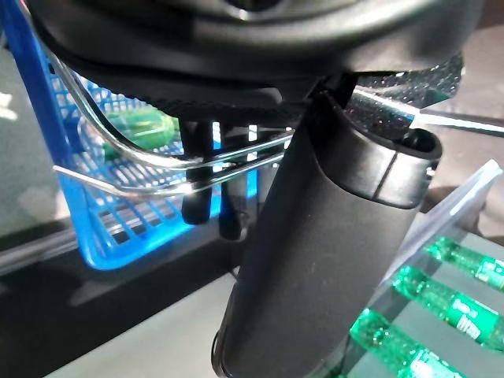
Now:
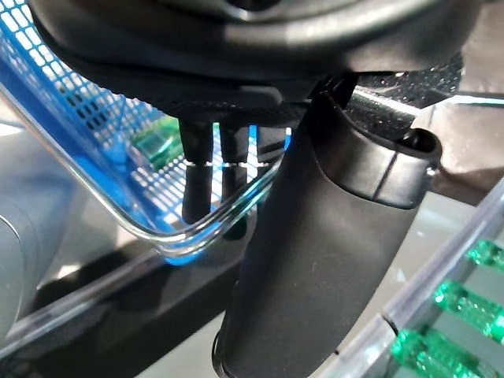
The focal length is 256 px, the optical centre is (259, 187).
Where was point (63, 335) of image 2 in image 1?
out of view
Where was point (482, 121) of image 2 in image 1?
[447, 142]
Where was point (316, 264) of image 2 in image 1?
moved
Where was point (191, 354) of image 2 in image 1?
[136, 341]
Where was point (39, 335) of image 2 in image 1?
out of view
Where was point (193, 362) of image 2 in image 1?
[136, 349]
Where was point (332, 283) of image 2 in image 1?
moved
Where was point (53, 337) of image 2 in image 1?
out of view
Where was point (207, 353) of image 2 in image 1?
[154, 340]
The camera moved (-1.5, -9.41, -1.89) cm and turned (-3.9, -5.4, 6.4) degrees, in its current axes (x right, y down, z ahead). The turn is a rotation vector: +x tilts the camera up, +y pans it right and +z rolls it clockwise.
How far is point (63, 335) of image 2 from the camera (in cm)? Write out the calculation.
Same point in image 1: out of view, so can't triangulate
Depth by eye ~ 50.2 cm
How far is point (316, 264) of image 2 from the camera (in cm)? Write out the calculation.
Same point in image 1: it moved, so can't triangulate
Depth by eye ~ 8.3 cm
